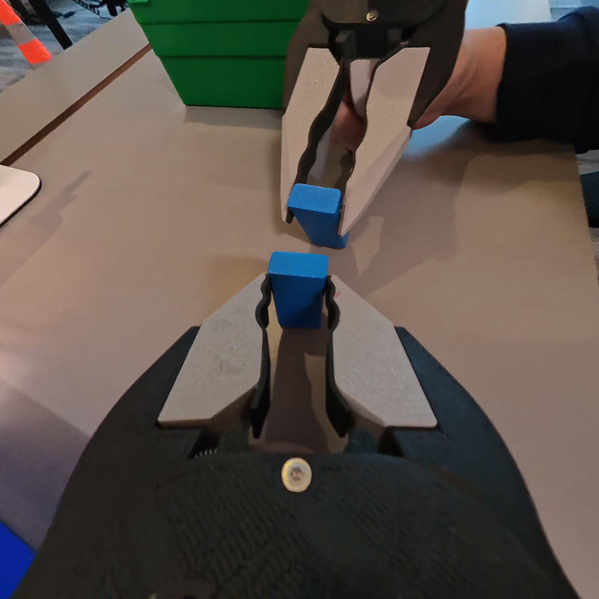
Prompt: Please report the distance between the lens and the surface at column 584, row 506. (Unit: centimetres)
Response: The depth is 12.1 cm.

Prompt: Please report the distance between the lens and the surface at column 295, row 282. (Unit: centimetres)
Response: The depth is 12.7 cm.

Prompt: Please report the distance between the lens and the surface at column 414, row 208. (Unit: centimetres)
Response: The depth is 21.6 cm.

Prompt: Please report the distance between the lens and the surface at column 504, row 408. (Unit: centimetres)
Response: The depth is 14.3 cm.

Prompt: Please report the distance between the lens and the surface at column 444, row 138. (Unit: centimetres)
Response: The depth is 25.3 cm.

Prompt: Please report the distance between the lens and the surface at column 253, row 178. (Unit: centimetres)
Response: The depth is 25.2 cm.

